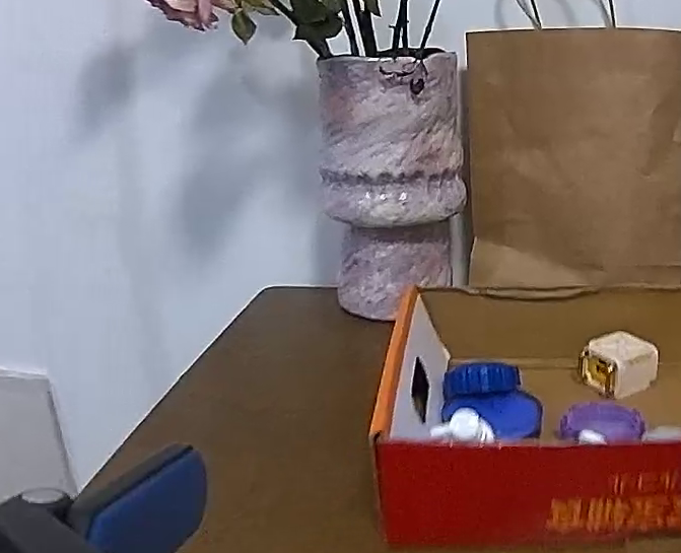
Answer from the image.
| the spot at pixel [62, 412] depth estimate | 38.7 inches |
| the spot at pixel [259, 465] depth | 18.8 inches |
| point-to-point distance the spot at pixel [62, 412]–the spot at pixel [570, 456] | 31.9 inches |
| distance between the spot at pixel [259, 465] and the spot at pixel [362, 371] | 5.9 inches |
